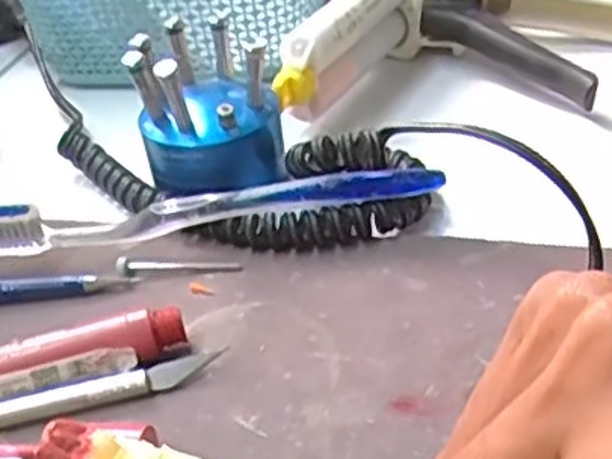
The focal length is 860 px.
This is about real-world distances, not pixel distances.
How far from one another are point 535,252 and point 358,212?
6.6cm

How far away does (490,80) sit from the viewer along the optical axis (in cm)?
43.5

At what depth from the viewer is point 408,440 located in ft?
0.821

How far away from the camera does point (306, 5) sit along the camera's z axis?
17.50 inches

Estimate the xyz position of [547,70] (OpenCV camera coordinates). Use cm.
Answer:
(11.3, -7.4, 40.2)

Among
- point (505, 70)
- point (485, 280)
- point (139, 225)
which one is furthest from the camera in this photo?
point (505, 70)

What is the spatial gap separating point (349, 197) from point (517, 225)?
13.9 cm

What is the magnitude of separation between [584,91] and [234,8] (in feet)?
0.568

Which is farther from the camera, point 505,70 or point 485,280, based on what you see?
point 505,70

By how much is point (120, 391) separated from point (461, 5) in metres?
0.264

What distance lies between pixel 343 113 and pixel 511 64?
85 mm

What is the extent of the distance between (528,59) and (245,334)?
0.675 ft

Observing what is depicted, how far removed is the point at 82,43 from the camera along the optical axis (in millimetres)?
457

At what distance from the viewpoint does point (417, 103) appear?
0.472 meters

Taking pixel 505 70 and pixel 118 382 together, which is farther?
pixel 505 70

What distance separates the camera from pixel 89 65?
0.468 metres

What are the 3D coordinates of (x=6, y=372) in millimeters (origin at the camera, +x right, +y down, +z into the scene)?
(-94, 45, 273)

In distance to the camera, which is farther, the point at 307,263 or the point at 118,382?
the point at 307,263

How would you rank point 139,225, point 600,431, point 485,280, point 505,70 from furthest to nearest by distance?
point 505,70 > point 139,225 > point 485,280 > point 600,431

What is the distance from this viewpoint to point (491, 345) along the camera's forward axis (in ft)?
0.916

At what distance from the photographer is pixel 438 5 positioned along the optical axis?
0.437 meters

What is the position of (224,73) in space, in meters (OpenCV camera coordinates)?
(-0.036, -0.069, 0.379)

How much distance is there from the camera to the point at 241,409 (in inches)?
10.52
